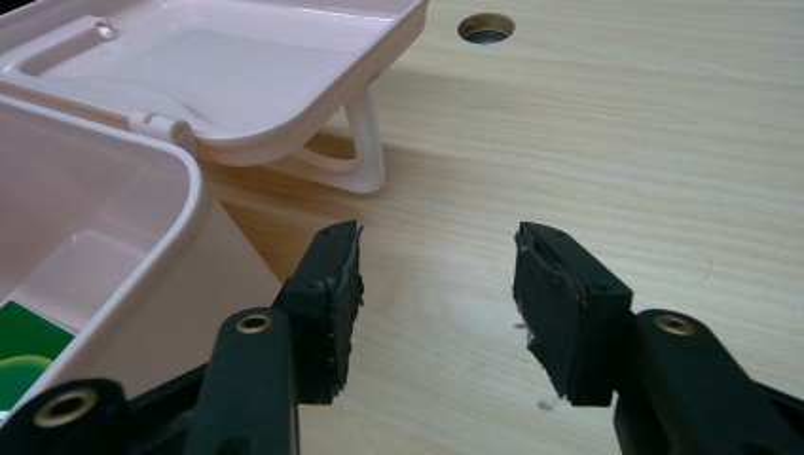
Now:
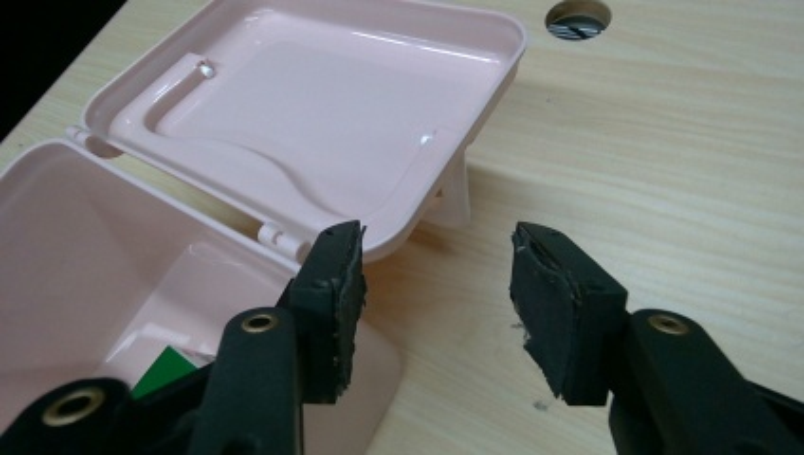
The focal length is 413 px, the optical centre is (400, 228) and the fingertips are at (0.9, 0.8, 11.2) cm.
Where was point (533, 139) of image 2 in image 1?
[449, 121]
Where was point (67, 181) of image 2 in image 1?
out of view
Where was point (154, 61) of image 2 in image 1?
[43, 14]
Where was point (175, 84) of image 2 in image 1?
[65, 37]
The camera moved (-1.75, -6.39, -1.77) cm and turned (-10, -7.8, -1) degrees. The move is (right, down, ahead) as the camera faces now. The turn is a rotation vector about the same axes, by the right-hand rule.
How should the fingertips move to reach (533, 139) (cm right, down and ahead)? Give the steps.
Match in image 1: (449, 121)
Lens distortion: small
Corrected for the turn = (449, 121) rotated by (10, 7.8, 1) degrees = (515, 37)
Disparity in y = 37 - 139 = -102 px
Pixels from centre = 37 - 228 = -191 px
Depth = (focal length * move down - pixels from centre * move ahead) / disparity = (413 * (-6.39) - (-191) * (-1.77)) / (-102) = (-2639.07 - 338.07) / (-102) = -2977.14 / (-102) = 29.2 cm
Right of the camera = (x - centre x) * depth / focal length = (533 - 400) * 29.2 / 413 = 9.4 cm
Down from the camera = (y - centre y) * depth / focal length = (139 - 228) * 29.2 / 413 = -6.3 cm
Offset = (right, down, depth) - fingertips = (9.4, -6.3, 29.2) - (0.9, 0.8, 11.2) = (8.5, -7.1, 18.0) cm
Between the fingers? no
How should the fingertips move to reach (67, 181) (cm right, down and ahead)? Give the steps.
Match in image 1: out of view, so can't triangulate
Estimated depth ≈ 23.6 cm
Right of the camera ≈ -19.3 cm
Down from the camera ≈ -2.7 cm
Offset = (right, down, depth) - fingertips = (-19.3, -2.7, 23.6) - (0.9, 0.8, 11.2) = (-20.2, -3.5, 12.4) cm
Between the fingers? no
